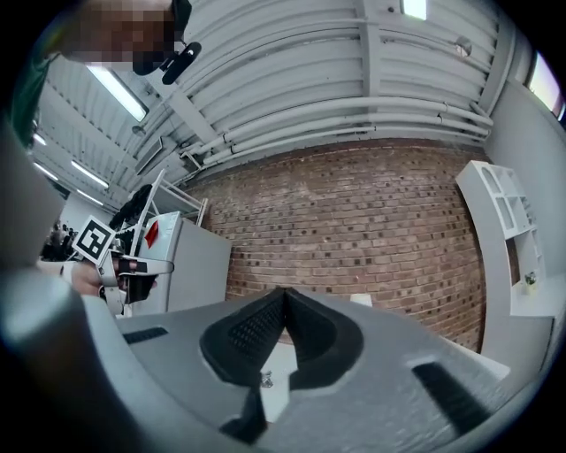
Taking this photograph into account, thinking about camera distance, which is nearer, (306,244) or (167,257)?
(167,257)

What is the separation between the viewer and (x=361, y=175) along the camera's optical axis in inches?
41.37

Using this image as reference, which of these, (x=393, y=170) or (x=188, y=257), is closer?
(x=188, y=257)

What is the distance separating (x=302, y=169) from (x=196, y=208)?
1.262m

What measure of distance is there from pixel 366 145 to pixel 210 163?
6.048 feet

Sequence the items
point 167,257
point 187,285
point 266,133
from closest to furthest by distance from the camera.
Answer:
1. point 167,257
2. point 187,285
3. point 266,133

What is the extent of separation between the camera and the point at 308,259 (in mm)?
937

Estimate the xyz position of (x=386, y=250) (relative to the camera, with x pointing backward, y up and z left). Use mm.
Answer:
(-782, -202, -697)

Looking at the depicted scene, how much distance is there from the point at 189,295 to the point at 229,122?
1882 millimetres

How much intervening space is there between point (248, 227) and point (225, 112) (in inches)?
56.58

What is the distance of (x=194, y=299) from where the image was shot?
0.677 meters

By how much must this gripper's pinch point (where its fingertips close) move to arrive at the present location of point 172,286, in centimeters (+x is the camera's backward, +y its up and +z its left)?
(-45.2, -30.3, 61.9)

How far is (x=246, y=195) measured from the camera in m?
1.376

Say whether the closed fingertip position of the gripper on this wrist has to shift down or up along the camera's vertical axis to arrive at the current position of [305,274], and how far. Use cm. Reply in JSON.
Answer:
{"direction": "down", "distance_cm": 32.4}

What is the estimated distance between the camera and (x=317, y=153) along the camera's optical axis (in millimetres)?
1296

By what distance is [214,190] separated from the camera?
1605mm

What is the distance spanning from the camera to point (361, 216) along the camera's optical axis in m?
0.930

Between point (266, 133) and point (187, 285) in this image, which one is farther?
point (266, 133)

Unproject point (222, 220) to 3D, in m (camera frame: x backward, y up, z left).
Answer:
(-1.349, 0.009, 0.680)

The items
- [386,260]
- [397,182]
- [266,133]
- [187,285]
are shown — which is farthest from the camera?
[266,133]

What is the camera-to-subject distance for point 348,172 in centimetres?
109.8

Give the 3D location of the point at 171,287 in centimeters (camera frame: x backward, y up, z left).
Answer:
(-55.2, -36.4, 62.8)

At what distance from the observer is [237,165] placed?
165.0 centimetres

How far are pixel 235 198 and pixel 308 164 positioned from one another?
0.855 meters

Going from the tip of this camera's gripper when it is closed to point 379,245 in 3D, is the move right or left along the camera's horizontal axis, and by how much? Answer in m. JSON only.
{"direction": "right", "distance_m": 0.662}

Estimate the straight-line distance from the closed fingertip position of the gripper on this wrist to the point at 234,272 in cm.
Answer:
113.5

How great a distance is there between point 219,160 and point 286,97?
3.513 feet
